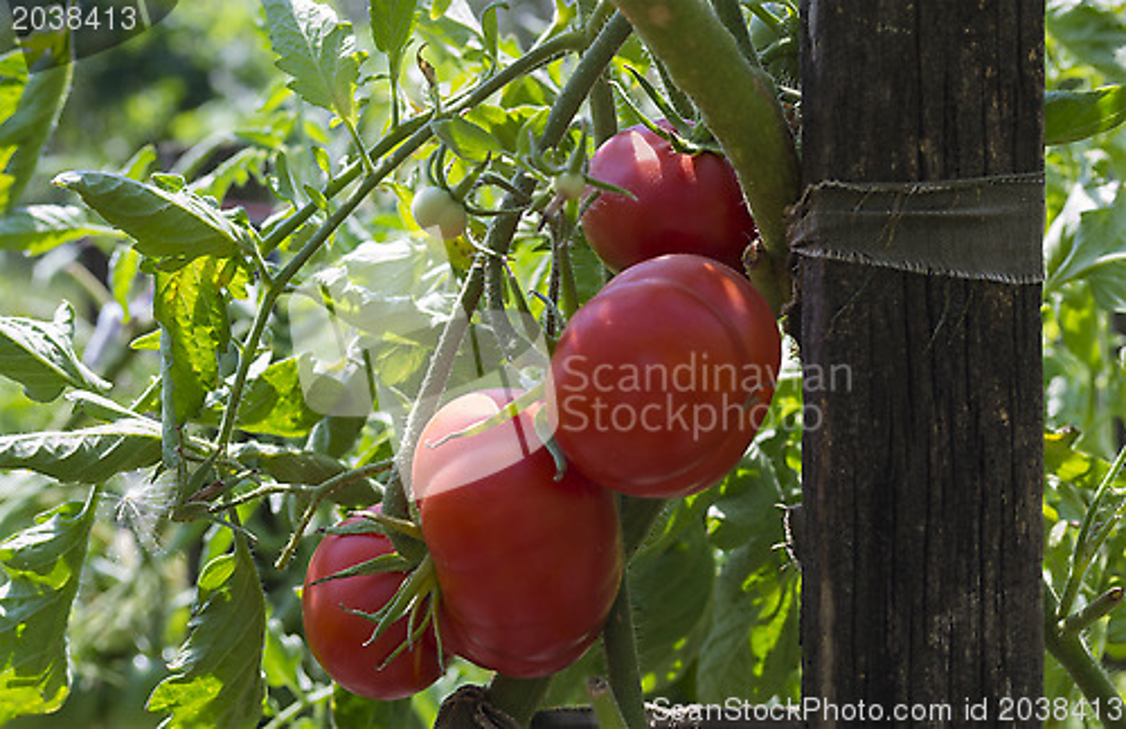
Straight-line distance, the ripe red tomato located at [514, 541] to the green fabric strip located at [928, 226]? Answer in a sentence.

The Euclidean distance from the ripe red tomato located at [514, 541] to the green fabric strip located at [928, 226] measures 15.5 centimeters.

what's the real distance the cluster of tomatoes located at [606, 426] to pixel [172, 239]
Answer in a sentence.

Going straight from the cluster of tomatoes located at [606, 426] to pixel [172, 239] covers 15.9 centimeters.

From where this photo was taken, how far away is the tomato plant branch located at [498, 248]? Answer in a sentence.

The camera is separated from the tomato plant branch located at [498, 248] by 60.0 centimeters.

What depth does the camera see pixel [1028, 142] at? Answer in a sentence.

From the lens, pixel [1028, 142] is about 57.1 centimeters away.

